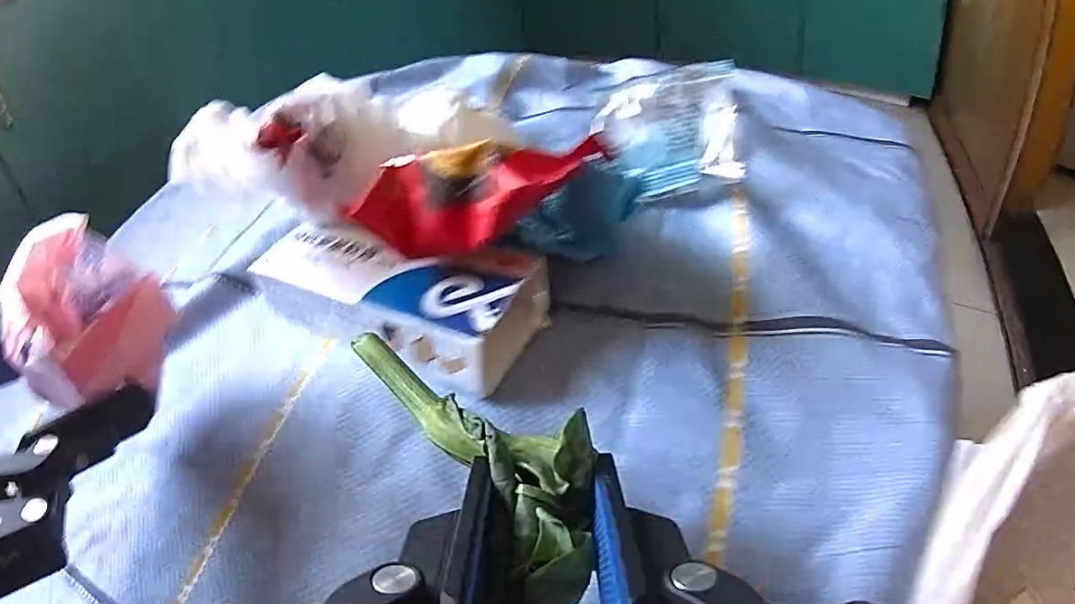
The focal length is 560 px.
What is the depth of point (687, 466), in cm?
15.9
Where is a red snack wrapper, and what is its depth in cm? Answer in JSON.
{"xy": [445, 201], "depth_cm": 17.7}
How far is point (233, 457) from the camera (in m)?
0.181
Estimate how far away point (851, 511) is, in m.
0.138
